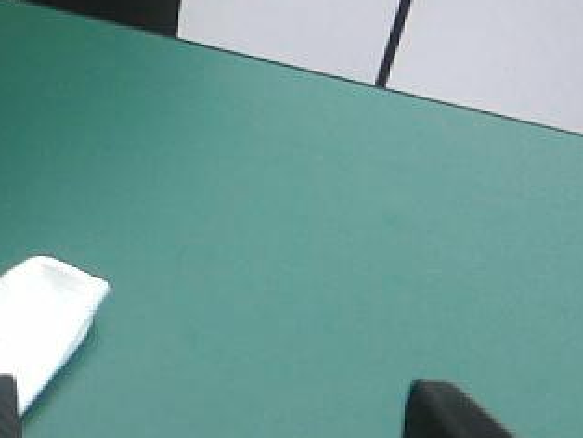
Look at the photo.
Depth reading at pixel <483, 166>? 51.9 cm
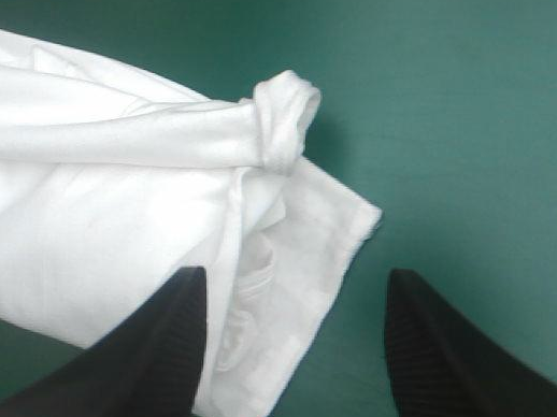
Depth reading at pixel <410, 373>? 10.4 cm
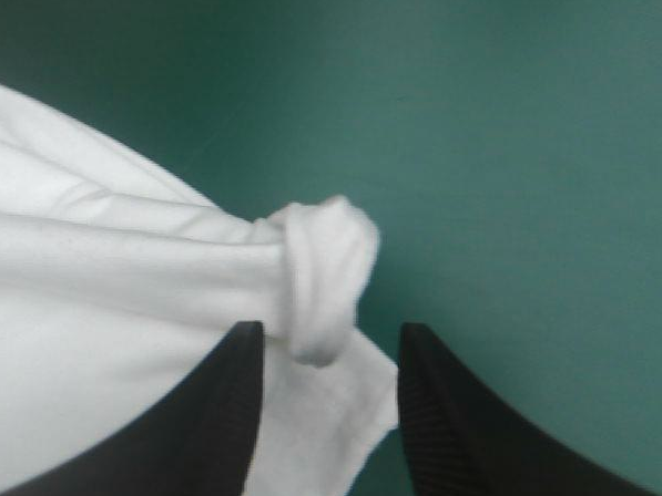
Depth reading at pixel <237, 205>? 19.8 cm
